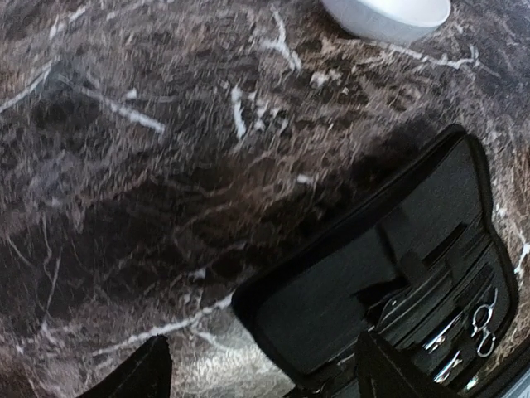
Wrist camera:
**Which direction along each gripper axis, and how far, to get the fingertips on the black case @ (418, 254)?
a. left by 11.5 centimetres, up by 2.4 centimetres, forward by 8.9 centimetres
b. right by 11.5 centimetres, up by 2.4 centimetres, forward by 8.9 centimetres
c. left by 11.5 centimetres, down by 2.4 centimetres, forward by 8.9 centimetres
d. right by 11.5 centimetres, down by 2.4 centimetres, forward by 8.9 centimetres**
d

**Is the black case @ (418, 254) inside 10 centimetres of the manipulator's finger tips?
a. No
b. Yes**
a

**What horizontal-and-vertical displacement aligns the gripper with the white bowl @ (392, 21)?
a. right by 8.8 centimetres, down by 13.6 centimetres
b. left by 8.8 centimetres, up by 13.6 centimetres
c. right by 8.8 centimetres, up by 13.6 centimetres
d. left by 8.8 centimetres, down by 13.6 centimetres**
c

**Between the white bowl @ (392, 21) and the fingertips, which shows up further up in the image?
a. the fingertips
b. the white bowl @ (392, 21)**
b

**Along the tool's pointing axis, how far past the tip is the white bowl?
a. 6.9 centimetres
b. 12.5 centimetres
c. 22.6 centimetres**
b

